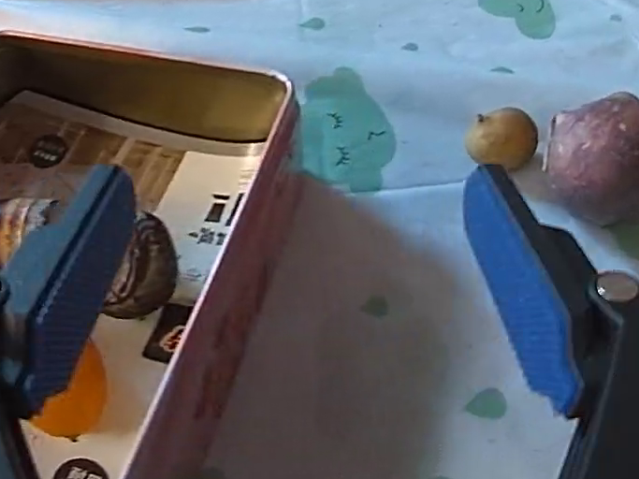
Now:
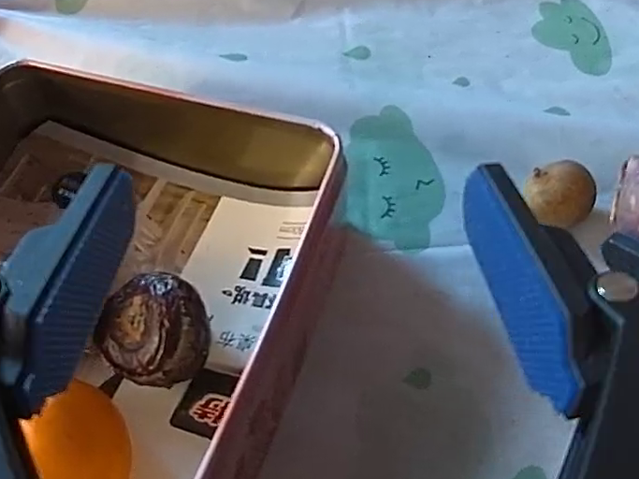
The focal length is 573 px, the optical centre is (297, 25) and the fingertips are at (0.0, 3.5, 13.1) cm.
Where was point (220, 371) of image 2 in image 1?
[185, 305]
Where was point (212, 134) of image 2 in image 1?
[178, 98]
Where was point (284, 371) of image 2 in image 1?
[246, 301]
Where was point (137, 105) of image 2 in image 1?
[108, 72]
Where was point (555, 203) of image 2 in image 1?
[499, 144]
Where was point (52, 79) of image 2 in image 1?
[29, 47]
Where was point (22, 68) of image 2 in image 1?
[0, 38]
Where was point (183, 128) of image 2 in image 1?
[151, 94]
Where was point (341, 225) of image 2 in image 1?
[298, 172]
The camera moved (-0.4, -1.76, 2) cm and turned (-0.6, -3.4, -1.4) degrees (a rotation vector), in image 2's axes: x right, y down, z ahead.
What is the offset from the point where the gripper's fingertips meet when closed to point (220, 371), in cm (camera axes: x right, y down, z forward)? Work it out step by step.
In image 1: (185, 305)
Lens distortion: too large to triangulate
Depth by eye: about 15.2 cm
Right of the camera: about -2.4 cm
Down from the camera: about 10.7 cm
Offset = (right, down, depth) - fingertips = (-2.4, 10.7, 15.2) - (0.0, 3.5, 13.1) = (-2.4, 7.2, 2.1) cm
Would the fingertips close on that exact spot? no
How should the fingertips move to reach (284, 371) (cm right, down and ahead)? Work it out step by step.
In image 1: (246, 301)
Lens distortion: too large to triangulate
Depth by eye: about 13.8 cm
Right of the camera: about -0.3 cm
Down from the camera: about 9.6 cm
Offset = (right, down, depth) - fingertips = (-0.3, 9.6, 13.8) - (0.0, 3.5, 13.1) = (-0.3, 6.1, 0.7) cm
Would the fingertips close on that exact spot? no
